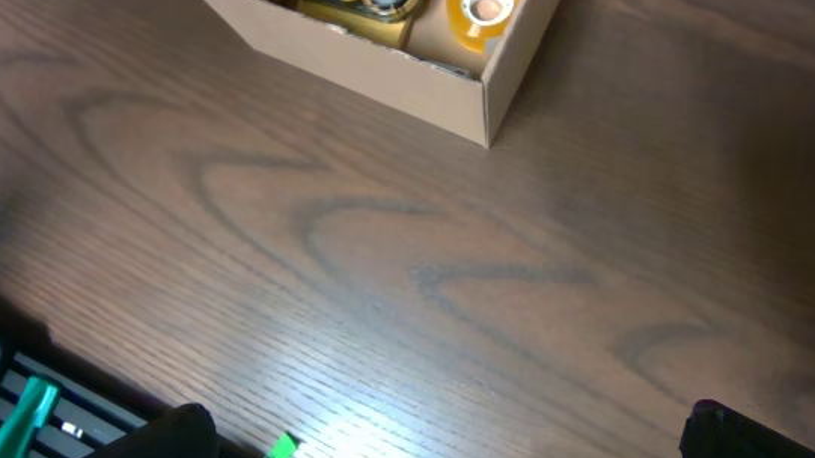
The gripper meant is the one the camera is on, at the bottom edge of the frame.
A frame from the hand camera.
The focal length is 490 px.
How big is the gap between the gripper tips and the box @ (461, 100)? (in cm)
21.2
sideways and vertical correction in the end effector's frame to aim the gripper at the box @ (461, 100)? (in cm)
right: 1.0, up: 4.1
